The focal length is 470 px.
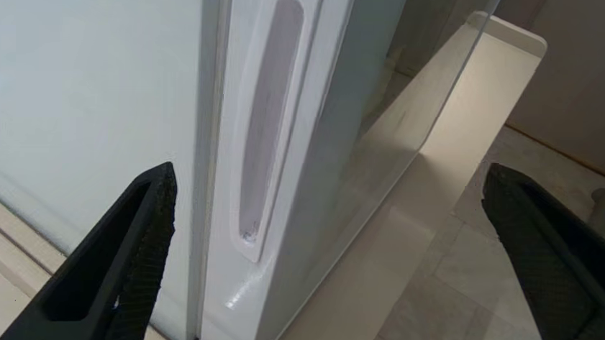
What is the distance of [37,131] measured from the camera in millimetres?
283

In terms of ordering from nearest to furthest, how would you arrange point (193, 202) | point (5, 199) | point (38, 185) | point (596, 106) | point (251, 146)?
point (251, 146), point (193, 202), point (38, 185), point (5, 199), point (596, 106)

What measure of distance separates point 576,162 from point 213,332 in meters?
2.15

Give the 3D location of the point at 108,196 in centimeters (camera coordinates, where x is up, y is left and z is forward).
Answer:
(-1.6, 11.7, 27.8)

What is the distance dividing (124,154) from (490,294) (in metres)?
1.59

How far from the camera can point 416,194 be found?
55.1 cm

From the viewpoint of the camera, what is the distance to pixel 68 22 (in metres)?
0.21

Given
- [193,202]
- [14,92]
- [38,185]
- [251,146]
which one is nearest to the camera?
[251,146]

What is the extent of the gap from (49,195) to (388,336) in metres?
1.21

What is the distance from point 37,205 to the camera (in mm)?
354

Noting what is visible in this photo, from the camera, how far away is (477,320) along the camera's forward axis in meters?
1.50

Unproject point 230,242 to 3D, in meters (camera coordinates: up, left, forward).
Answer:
(-0.037, 0.037, 0.234)

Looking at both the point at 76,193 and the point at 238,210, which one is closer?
the point at 238,210

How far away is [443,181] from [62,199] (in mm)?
427

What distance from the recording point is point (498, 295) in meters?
1.59

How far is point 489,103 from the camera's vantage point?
0.74 m

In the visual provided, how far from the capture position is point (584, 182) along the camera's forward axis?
2.00 metres

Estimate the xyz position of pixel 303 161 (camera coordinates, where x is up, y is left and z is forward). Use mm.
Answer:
(3, 0, 183)

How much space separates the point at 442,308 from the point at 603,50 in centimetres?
109.6

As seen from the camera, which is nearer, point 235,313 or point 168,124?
point 168,124

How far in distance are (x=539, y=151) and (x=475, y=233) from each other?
0.63 meters

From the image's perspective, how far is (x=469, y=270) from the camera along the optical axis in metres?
1.62

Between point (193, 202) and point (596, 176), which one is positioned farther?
point (596, 176)
